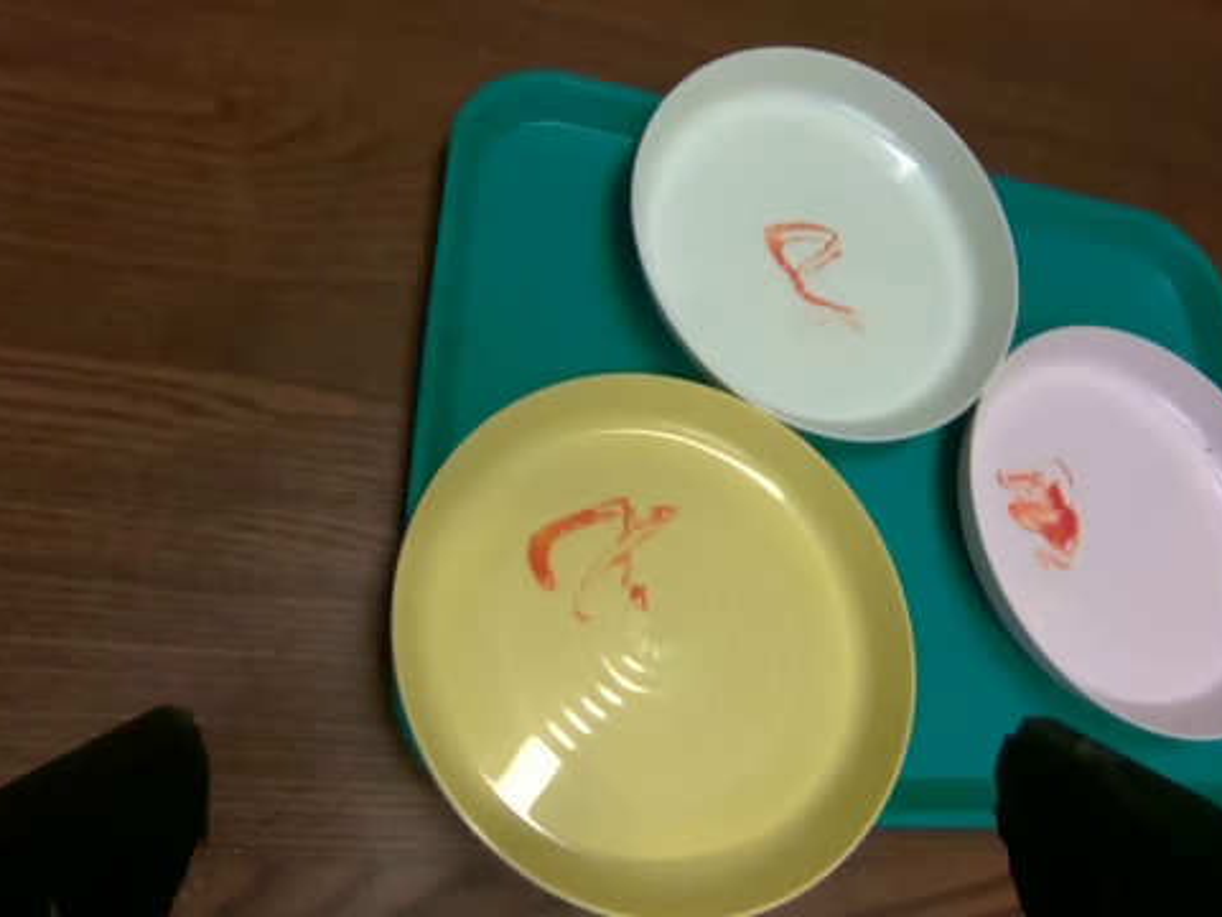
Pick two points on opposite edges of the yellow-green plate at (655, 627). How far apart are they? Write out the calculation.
Real size ≈ 18.1 cm
Opposite edges: (395, 644), (910, 644)
Size in pixels = 910 - 395 = 515 px
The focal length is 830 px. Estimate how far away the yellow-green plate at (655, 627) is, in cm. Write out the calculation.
Depth = focal length * real size / size in pixels = 830 * 18.1 / 515 = 29.2 cm
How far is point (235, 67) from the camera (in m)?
0.339
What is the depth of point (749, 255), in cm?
36.1
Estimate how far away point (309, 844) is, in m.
0.255
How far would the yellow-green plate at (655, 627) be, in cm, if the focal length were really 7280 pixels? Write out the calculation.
Depth = focal length * real size / size in pixels = 7280 * 18.1 / 515 = 255.9 cm
